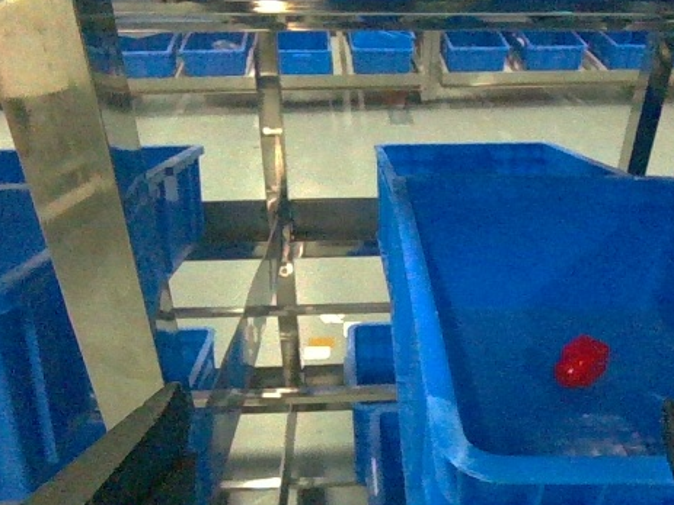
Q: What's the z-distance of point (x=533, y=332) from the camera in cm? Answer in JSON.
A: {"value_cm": 63.5}
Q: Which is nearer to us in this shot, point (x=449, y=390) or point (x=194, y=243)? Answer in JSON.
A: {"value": "point (x=449, y=390)"}
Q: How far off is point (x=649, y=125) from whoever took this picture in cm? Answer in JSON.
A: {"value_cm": 98.3}
